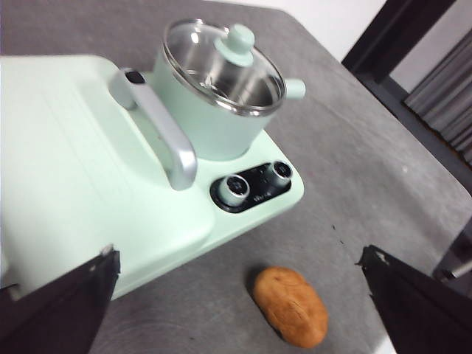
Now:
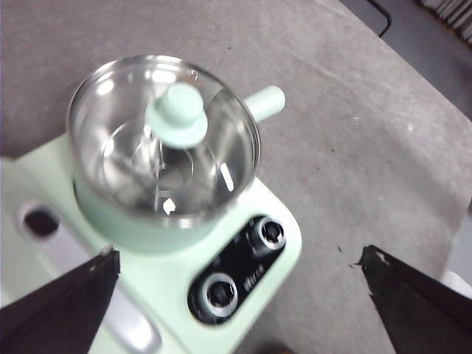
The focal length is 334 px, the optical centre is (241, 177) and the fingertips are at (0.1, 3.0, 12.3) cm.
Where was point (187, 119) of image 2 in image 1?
[242, 45]
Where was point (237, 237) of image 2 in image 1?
[254, 169]
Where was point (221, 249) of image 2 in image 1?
[240, 171]
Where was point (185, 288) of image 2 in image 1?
[209, 182]
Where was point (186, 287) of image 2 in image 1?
[210, 182]
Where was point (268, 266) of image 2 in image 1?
[274, 195]
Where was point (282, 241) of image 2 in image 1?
[289, 179]
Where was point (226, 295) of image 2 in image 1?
[241, 189]
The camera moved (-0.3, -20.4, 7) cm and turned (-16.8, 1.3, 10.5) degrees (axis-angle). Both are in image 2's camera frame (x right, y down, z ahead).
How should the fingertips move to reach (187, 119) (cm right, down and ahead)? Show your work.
In image 1: (242, 45)
Lens distortion: small
Corrected for the turn = (242, 45) rotated by (16.8, -1.3, -10.5) degrees = (195, -84)
Disparity in y = -84 − 119 = -203 px
Pixels from centre = -84 − 177 = -261 px
Depth = (focal length × move down − pixels from centre × move ahead) / disparity = (334 × (-20.4) − (-261) × 7) / (-203) = (-6813.6 − (-1827)) / (-203) = -4986.6 / (-203) = 24.6 cm
Right of the camera = (x − centre x) × depth / focal length = (187 − 241) × 24.6 / 334 = -4.0 cm
Down from the camera = (y − centre y) × depth / focal length = (119 − 177) × 24.6 / 334 = -4.3 cm
Offset = (right, down, depth) − fingertips = (-4.0, -4.3, 24.6) − (0.1, 3.0, 12.3) = (-4.1, -7.3, 12.3) cm
If I closed now, would that point be between the fingertips? no
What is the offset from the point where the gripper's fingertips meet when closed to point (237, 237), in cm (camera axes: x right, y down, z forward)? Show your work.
In image 1: (254, 169)
Lens distortion: small
Corrected for the turn = (254, 169) rotated by (16.8, -1.3, -10.5) degrees = (236, 66)
Disparity in y = 66 − 237 = -171 px
Pixels from centre = 66 − 177 = -111 px
Depth = (focal length × move down − pixels from centre × move ahead) / disparity = (334 × (-20.4) − (-111) × 7) / (-171) = (-6813.6 − (-777)) / (-171) = -6036.6 / (-171) = 35.3 cm
Right of the camera = (x − centre x) × depth / focal length = (237 − 241) × 35.3 / 334 = -0.4 cm
Down from the camera = (y − centre y) × depth / focal length = (237 − 177) × 35.3 / 334 = 6.3 cm
Offset = (right, down, depth) − fingertips = (-0.4, 6.3, 35.3) − (0.1, 3.0, 12.3) = (-0.5, 3.3, 23.0) cm
If I closed now, would that point be between the fingertips? no
